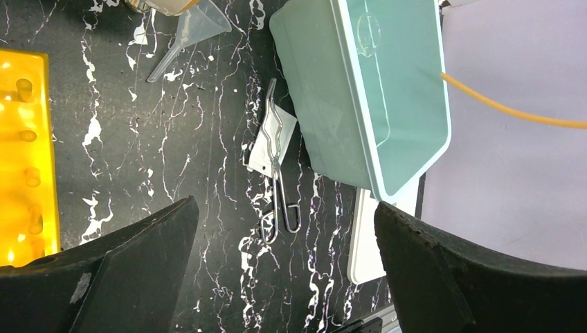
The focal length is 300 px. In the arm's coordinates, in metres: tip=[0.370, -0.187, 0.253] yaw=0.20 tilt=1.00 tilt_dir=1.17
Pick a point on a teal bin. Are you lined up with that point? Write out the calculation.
Teal bin: pixel (372, 84)
Going straight down, the gripper lands at: (143, 167)
Offset right in the image ≈ 0.372 m
Offset up in the image ≈ 0.127 m
Image right, in the arm's axes = (cos(yaw), sin(yaw)) = (cos(0.20), sin(0.20)) = (0.980, 0.199)
Image up, in the arm's axes = (-sin(yaw), cos(yaw)) = (-0.199, 0.980)
Move = offset right · image right + offset up · image up = 0.372 · (0.980, 0.199) + 0.127 · (-0.199, 0.980) = (0.339, 0.198) m
Goal = tip + move = (0.370, -0.187) + (0.339, 0.198) = (0.709, 0.011) m
Distance to move = √(0.339² + 0.198²) = 0.393 m
Lined up (within 0.02 m)? 0.393 ≥ 0.02, so no
